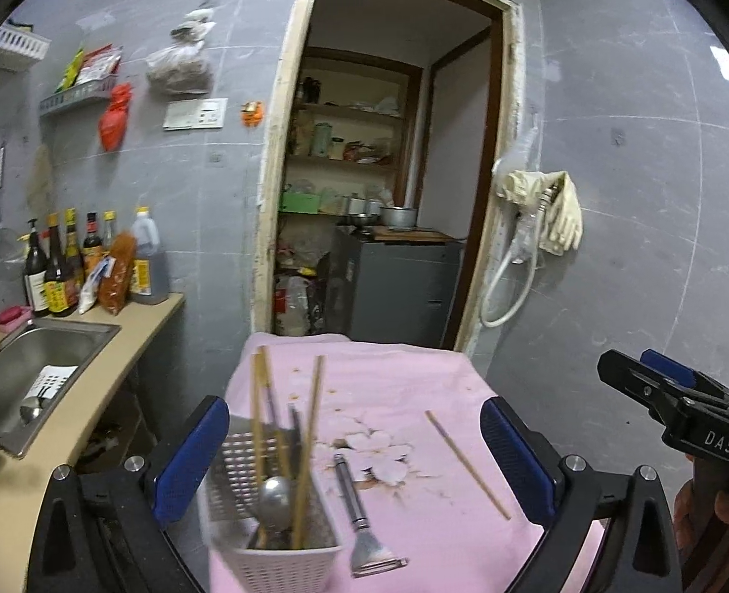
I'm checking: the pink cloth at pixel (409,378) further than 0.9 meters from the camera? No
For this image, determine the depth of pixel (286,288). 176.8 centimeters
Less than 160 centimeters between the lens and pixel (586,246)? Yes
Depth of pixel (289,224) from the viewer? 206.0 centimeters
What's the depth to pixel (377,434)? 41.0 centimeters
